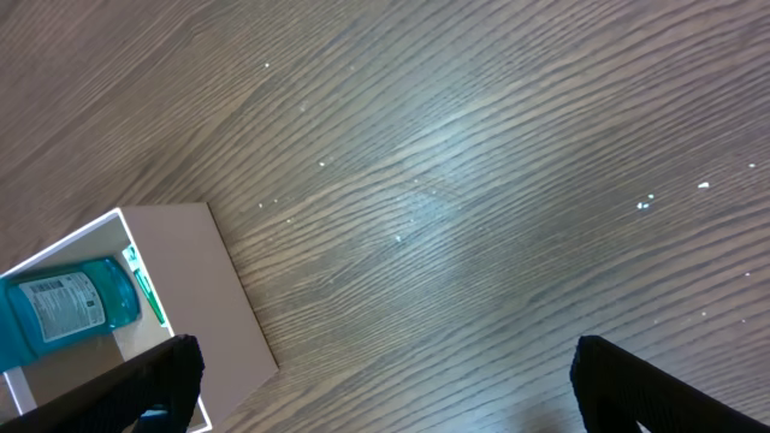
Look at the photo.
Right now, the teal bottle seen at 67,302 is 39.9 centimetres from the gripper tips.
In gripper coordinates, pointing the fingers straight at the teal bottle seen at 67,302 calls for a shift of 29.5 centimetres left and 15.3 centimetres down.
